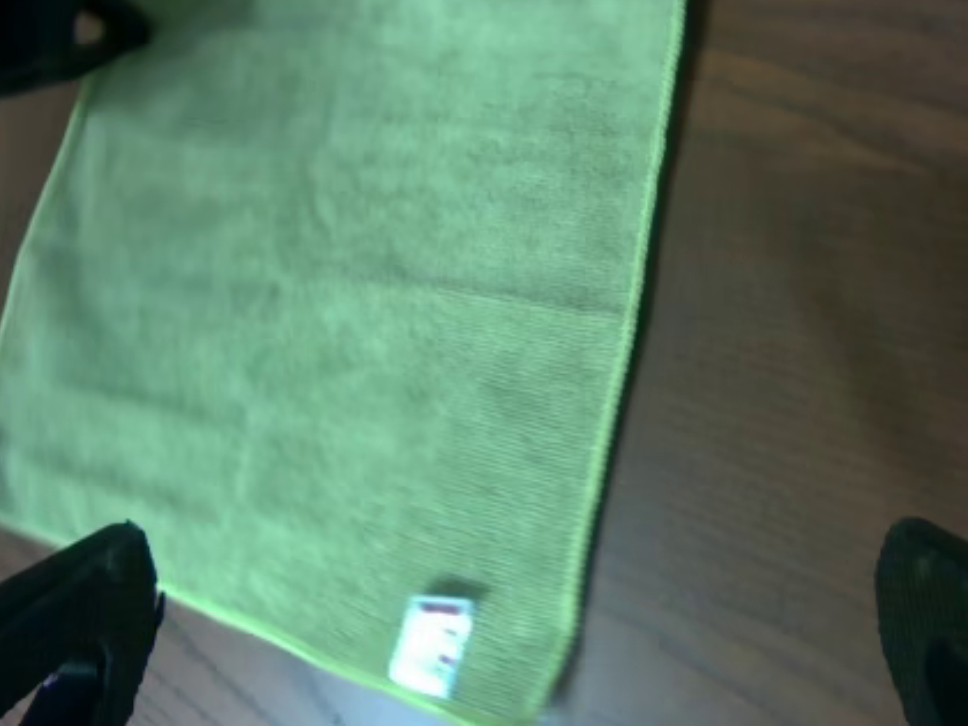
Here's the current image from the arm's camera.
Along the approach axis, how far is the white tag ahead of the jaws? Tell me briefly.
Answer: Close to 121 mm.
The cloth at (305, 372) — depth? Answer in a sentence.
Answer: Its depth is about 303 mm.
The cloth right of the gripper? Write 1 for yes and 0 for no.
Answer: 0
Is the gripper currently to the right of the white tag, so that it must move left? Write 1 for yes and 0 for no.
Answer: 1
To aim the TCP right at the white tag, is that up or down in the image? Tell me briefly.
Answer: In the picture, down.
